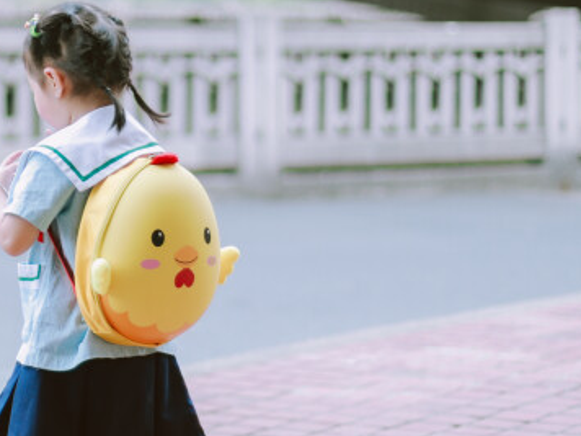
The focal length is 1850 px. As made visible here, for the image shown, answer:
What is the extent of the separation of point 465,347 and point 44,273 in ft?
12.4

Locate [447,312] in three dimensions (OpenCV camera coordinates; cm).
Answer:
(74, 44, 885)

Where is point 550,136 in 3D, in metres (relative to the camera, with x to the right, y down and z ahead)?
(2.11, -0.67, 15.30)

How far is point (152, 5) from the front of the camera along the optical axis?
35.7 metres

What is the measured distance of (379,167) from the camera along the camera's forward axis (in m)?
14.8

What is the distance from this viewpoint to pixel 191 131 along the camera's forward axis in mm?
13986

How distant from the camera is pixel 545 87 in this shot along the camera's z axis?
1523 cm

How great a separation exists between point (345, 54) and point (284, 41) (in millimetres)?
544

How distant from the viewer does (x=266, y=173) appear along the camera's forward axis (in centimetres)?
1426

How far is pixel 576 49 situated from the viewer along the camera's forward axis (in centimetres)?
1534

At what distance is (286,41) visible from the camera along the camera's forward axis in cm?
1415

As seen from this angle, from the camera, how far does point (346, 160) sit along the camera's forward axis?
1456 centimetres

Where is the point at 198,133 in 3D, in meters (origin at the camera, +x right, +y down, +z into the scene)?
(-0.70, -0.64, 14.00)

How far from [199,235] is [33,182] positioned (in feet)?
1.24

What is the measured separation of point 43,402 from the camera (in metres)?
4.07
